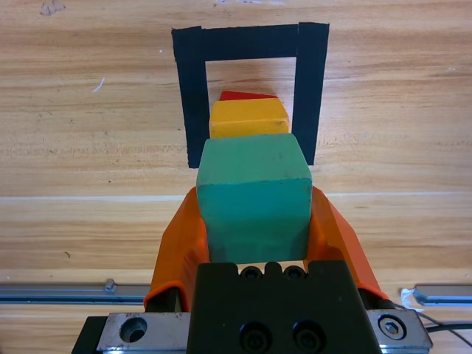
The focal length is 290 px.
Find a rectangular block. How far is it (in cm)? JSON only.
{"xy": [254, 178], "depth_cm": 10.6}
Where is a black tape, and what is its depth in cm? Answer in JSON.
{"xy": [304, 40], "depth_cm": 19.1}
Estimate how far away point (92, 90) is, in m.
0.212
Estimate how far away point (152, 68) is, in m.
0.203
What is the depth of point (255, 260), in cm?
12.3
